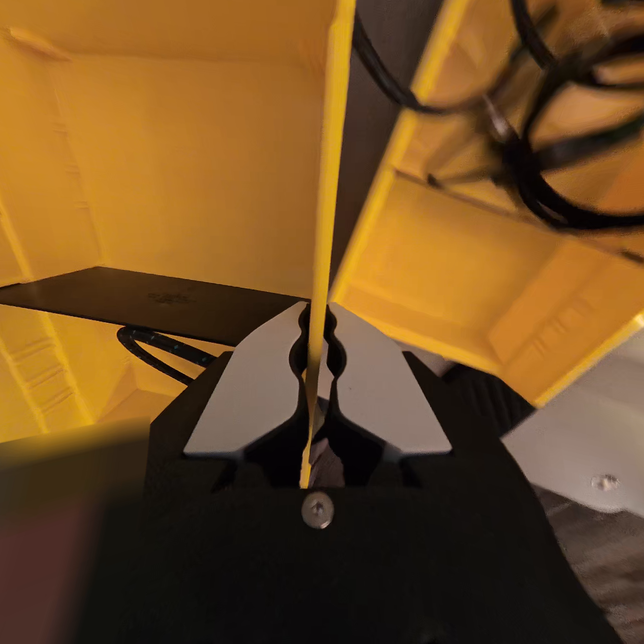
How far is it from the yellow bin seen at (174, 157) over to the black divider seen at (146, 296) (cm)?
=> 9.1 centimeters
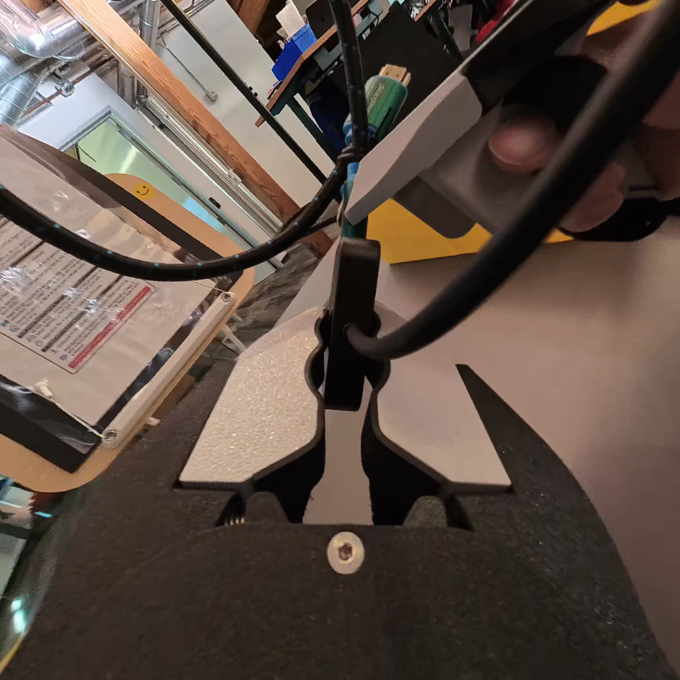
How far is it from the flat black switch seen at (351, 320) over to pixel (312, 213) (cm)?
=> 4.9 centimeters
